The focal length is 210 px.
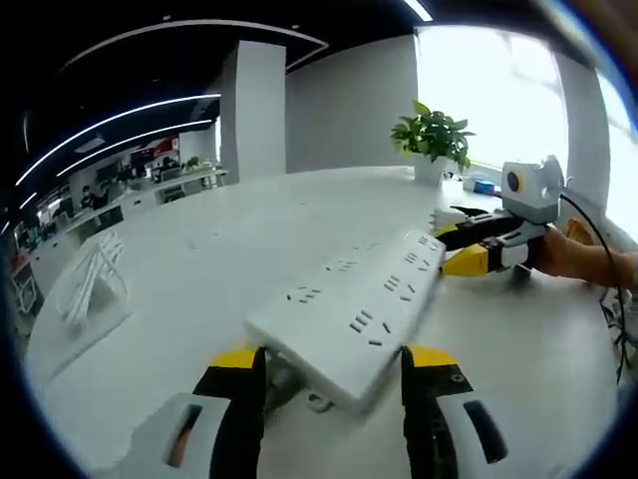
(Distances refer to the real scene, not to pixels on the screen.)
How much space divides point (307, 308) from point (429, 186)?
0.78 meters

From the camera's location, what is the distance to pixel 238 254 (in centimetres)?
25.2

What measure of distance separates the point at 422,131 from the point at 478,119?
5.002 ft

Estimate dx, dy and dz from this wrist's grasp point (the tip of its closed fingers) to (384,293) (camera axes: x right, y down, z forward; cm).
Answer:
(3.8, -2.3, 0.4)

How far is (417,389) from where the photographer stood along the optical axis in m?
0.06

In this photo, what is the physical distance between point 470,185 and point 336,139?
244.1 centimetres

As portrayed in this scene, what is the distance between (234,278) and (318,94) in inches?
134.71

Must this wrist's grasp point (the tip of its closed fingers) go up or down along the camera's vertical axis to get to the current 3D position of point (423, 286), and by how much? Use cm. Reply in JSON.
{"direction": "up", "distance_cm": 2.4}

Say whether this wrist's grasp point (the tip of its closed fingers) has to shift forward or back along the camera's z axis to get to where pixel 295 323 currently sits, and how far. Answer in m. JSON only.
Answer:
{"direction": "back", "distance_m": 0.024}

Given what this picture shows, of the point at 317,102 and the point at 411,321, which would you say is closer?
the point at 411,321

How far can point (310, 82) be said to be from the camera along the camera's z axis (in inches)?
101.93

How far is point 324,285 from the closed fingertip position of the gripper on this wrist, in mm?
29

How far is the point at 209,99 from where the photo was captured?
3426 mm

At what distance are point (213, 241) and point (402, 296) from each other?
0.917 feet

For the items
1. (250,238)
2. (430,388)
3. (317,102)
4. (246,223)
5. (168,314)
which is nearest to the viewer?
(430,388)

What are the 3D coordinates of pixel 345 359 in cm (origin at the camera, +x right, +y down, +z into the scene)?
(0.8, 5.0, 8.8)

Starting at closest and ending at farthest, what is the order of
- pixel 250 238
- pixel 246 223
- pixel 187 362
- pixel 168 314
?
pixel 187 362 → pixel 168 314 → pixel 250 238 → pixel 246 223

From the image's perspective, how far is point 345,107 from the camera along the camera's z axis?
2.41 metres

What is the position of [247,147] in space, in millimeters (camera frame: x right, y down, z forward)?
(-1048, -1338, 2344)

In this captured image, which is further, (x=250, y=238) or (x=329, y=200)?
(x=329, y=200)

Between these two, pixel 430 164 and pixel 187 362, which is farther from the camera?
pixel 430 164

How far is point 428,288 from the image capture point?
0.485ft

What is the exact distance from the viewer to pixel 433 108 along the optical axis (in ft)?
5.52

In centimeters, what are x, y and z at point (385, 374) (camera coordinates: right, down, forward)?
(2.8, 6.1, 8.9)

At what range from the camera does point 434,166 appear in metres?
0.73

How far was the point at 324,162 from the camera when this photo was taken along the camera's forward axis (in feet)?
10.04

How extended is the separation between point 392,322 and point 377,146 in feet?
8.78
